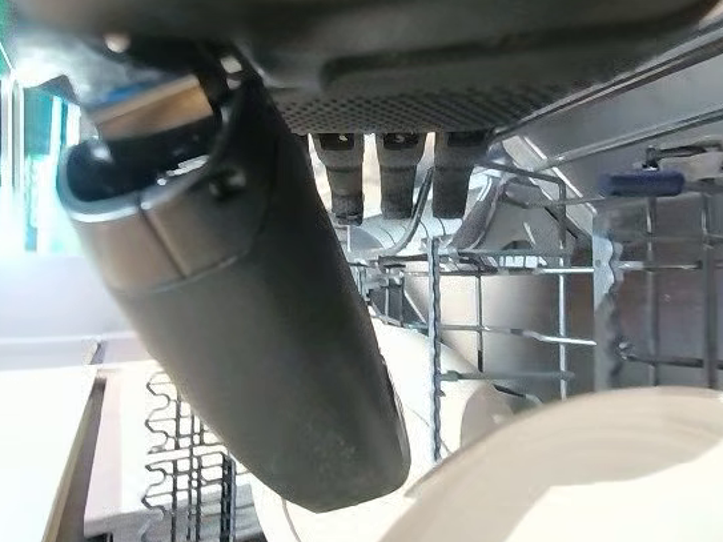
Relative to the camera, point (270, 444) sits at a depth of 7.6 centimeters.
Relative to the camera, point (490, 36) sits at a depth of 5.3 centimeters.
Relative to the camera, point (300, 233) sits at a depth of 6.2 centimeters.
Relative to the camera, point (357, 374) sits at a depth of 7.7 centimeters.
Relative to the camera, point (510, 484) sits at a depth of 14.2 centimeters.
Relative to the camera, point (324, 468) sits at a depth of 8.3 centimeters.
